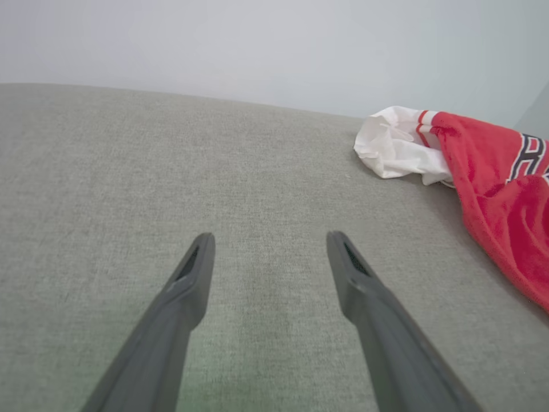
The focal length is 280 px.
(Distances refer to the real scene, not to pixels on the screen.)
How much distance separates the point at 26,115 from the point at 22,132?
0.106 ft

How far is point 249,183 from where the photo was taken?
0.222 m

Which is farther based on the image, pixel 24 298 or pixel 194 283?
pixel 24 298

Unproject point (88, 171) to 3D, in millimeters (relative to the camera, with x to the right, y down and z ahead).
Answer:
(-139, -25, 208)

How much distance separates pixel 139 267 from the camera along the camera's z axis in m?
0.161

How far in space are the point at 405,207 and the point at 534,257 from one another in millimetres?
97

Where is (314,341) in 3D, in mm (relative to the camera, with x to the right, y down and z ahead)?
(21, 71, 149)

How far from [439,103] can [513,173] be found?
396 mm

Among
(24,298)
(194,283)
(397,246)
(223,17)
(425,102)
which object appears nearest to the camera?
(194,283)

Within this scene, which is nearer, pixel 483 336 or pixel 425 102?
pixel 483 336

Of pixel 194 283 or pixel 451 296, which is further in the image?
pixel 451 296

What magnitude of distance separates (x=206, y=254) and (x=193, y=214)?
0.103 meters

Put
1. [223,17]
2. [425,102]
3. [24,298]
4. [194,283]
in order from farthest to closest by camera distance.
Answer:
[425,102]
[223,17]
[24,298]
[194,283]

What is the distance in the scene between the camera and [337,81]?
0.509 meters

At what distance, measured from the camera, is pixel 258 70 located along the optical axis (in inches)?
18.61

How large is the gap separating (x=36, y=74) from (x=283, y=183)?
465 mm

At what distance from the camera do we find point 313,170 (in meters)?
0.248

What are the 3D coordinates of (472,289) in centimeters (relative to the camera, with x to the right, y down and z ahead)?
(13.2, 5.6, 18.8)

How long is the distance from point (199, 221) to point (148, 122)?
143 mm

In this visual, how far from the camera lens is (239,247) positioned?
180mm

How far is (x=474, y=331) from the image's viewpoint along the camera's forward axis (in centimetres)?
16.9

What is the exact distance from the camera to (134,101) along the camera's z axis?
0.298m

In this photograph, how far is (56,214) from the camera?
177 mm
